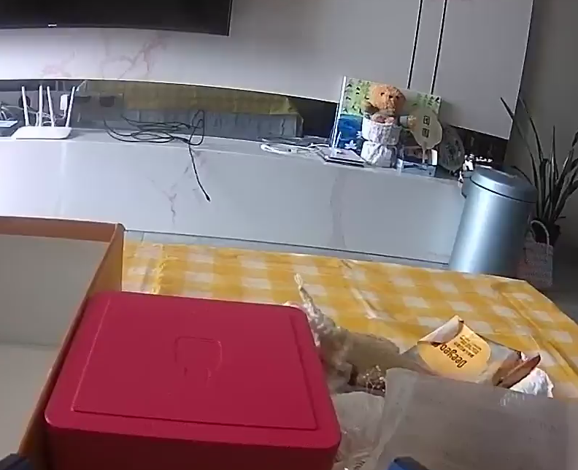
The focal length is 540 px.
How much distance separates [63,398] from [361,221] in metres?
1.733

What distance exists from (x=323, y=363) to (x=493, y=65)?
1993 mm

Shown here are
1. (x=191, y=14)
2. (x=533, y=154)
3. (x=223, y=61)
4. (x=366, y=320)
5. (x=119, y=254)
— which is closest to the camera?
(x=119, y=254)

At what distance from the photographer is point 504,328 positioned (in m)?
0.593

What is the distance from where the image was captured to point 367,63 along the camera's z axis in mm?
1948

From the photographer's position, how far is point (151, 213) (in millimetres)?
1769

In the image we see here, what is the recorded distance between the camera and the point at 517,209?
1.699 m

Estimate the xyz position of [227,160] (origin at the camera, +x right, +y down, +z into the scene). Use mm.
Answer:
(-193, -240, 1752)

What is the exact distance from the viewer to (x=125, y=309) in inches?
10.51

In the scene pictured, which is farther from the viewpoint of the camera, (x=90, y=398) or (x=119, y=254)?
(x=119, y=254)

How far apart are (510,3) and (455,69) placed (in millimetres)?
389

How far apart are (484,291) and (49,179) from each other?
145.3cm

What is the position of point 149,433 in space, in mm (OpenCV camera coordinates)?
(-50, 71, 184)

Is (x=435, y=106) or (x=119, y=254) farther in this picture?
(x=435, y=106)

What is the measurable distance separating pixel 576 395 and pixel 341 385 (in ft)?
0.951

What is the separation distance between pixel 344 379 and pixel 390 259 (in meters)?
1.600

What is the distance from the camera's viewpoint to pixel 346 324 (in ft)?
1.742

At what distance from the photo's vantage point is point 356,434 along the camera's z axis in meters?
0.297

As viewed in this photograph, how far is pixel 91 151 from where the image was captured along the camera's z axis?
65.82 inches

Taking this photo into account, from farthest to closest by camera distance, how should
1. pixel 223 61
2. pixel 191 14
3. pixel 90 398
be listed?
1. pixel 223 61
2. pixel 191 14
3. pixel 90 398

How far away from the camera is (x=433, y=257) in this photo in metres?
1.974

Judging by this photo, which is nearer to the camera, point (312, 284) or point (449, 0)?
point (312, 284)

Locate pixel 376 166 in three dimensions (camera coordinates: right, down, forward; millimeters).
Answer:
(306, -241, 1889)
